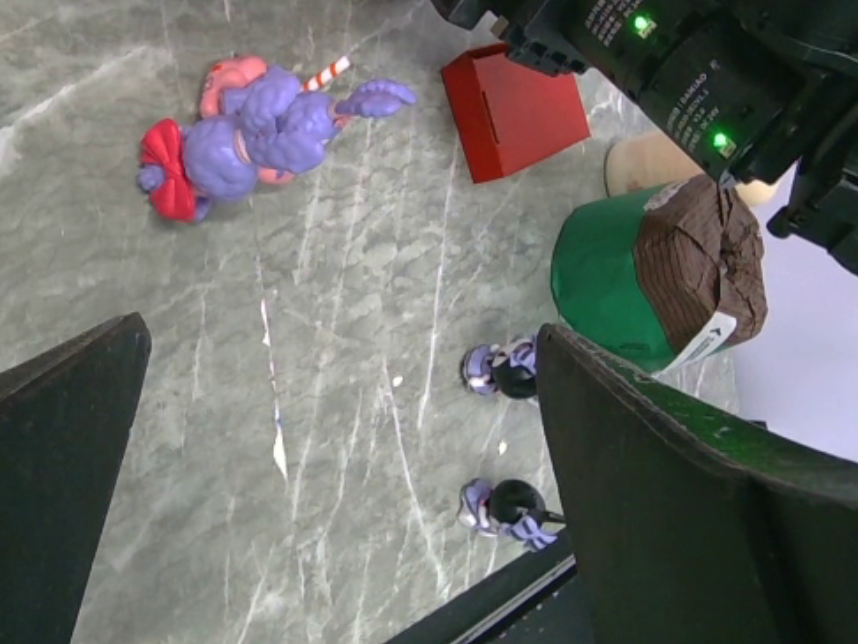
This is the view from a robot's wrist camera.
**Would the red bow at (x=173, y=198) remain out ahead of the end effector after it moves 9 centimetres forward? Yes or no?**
yes

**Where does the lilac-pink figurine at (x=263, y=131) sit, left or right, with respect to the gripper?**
Left, no doubt.

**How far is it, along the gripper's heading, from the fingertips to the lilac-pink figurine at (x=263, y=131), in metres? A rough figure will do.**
Still 0.13 metres.

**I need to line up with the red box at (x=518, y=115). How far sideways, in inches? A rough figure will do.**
My estimate is 4 inches right.

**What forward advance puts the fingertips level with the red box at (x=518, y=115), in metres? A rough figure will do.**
About 0.29 metres, forward only.

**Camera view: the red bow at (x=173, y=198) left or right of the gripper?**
The red bow at (x=173, y=198)? left.

